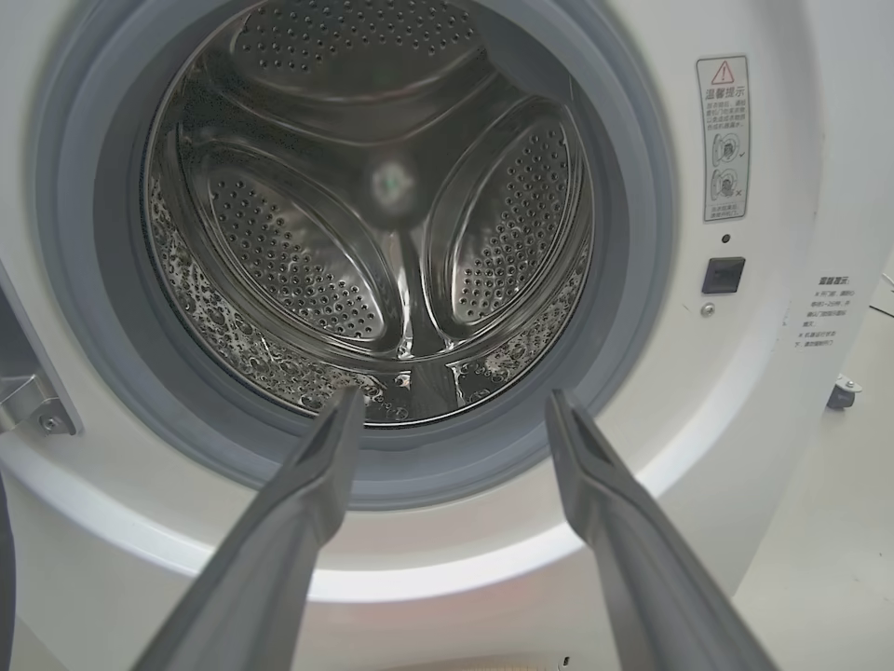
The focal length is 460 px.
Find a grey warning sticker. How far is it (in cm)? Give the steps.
Location: (720, 71)
Edges: (722, 56), (730, 218)
Size in the image = √((730 - 722)² + (218 - 56)²) = 162 px
Real size ≈ 6.7 cm
Depth = focal length · real size / size in the image = 460 · 6.7 / 162 = 19.0 cm
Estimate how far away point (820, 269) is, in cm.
21.1
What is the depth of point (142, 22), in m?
0.170
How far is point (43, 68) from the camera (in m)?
0.172
